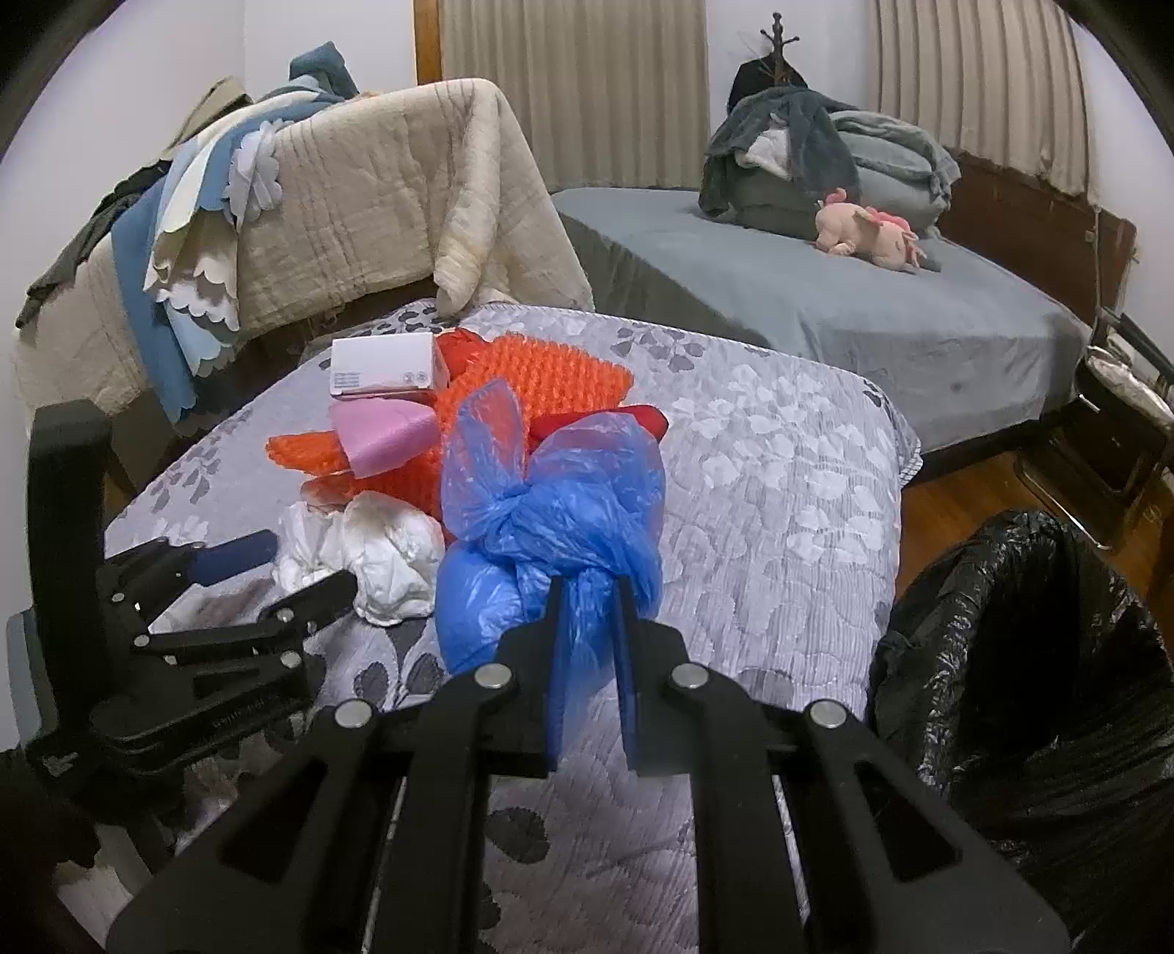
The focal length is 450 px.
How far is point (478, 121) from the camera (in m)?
0.385
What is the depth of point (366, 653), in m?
0.182
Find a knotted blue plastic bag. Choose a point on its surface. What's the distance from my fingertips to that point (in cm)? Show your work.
Where the fingertips would meet: at (593, 604), depth ≈ 12.9 cm
Knotted blue plastic bag: at (547, 514), depth ≈ 13.2 cm
Ahead = object depth − fingertip depth = 13.2 − 12.9 = 0.3 cm
Right of the fingertips ≈ -1.3 cm
Down from the fingertips ≈ -2.6 cm
Total distance = √(ahead² + right² + down²) = √(0.3² + (-1.3)² + (-2.6)²) = 2.9 cm
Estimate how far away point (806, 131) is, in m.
0.909
